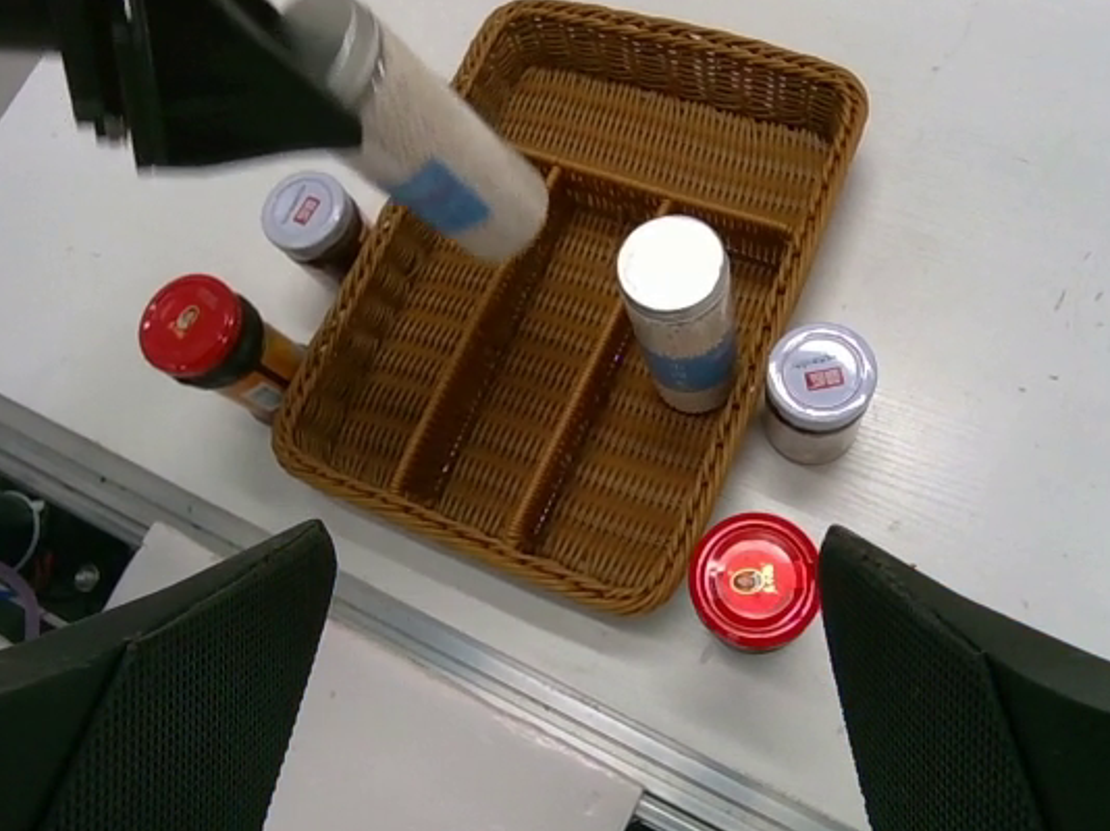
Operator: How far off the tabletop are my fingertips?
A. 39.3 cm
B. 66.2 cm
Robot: A. 39.3 cm
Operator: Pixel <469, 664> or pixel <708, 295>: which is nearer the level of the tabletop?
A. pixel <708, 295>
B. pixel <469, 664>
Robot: B. pixel <469, 664>
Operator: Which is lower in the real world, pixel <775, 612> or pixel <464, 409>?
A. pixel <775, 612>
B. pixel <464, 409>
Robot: B. pixel <464, 409>
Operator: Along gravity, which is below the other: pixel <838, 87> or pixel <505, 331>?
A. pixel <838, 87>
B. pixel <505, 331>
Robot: B. pixel <505, 331>
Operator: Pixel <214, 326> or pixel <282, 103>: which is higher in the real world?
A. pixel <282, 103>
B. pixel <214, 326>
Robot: A. pixel <282, 103>
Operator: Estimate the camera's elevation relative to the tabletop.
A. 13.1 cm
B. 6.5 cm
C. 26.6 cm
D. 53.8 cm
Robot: D. 53.8 cm
